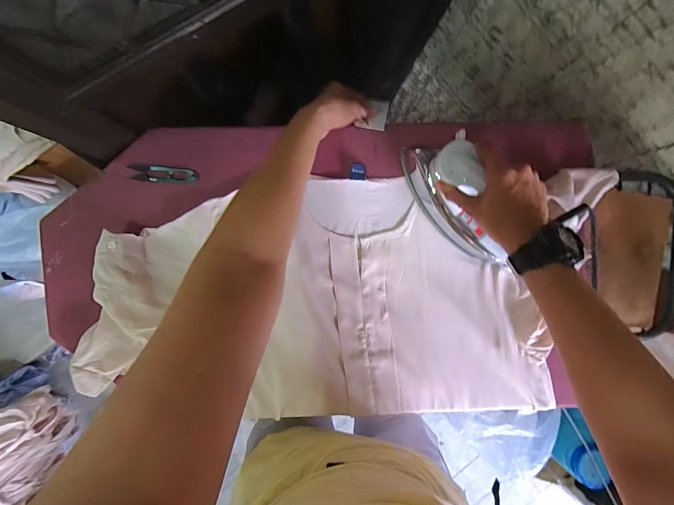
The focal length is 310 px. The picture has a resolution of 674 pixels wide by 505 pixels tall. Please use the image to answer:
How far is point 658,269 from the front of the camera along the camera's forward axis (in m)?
0.542

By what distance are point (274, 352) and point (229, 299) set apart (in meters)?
0.284

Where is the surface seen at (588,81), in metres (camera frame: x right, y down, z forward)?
(0.432, -0.294, 0.542)

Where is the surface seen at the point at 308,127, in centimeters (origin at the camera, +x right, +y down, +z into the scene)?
(-3.3, -14.5, 36.6)

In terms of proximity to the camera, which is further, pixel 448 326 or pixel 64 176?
pixel 64 176

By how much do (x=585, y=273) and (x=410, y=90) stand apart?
748mm

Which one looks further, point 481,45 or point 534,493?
point 534,493

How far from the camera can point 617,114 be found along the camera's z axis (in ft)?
1.750

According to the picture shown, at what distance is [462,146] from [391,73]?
0.619m

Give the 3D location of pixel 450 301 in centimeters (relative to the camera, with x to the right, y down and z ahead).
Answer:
(18.2, 7.9, 50.4)

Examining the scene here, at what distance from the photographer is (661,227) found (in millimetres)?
534

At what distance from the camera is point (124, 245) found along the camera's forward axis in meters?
0.446

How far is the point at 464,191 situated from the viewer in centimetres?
39.8

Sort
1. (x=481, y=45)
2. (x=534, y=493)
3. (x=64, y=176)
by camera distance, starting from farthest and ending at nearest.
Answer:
(x=534, y=493) → (x=64, y=176) → (x=481, y=45)

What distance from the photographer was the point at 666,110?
1.557ft

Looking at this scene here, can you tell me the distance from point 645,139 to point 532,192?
0.364 meters

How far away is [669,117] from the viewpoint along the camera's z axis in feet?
1.566

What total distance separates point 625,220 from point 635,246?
0.050m

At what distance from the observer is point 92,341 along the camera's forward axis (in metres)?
0.470

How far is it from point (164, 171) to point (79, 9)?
0.675 feet

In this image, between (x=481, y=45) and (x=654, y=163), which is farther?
(x=481, y=45)

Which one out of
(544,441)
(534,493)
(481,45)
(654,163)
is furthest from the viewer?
(534,493)

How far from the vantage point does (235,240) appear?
0.279 meters
